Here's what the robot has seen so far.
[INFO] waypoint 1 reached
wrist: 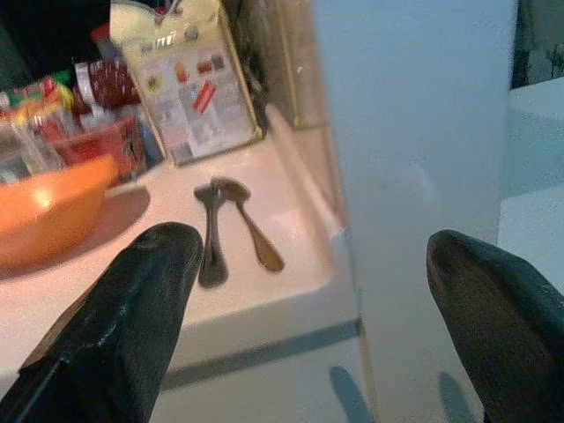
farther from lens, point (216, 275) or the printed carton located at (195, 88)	The printed carton located at (195, 88).
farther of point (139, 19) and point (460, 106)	Point (139, 19).
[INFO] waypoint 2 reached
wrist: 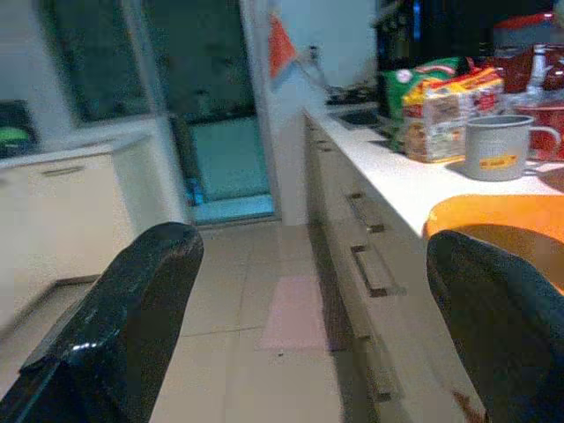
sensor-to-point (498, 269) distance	7.3 cm.
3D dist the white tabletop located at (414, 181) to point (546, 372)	51.2 cm.
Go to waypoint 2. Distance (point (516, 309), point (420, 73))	67.9 cm.
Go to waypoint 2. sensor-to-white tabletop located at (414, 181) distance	54.4 cm.
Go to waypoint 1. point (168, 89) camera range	46.0 cm.
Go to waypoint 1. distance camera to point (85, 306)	6.4 cm.
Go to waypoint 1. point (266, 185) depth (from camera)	34.7 cm.
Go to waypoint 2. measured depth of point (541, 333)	6.0 cm.
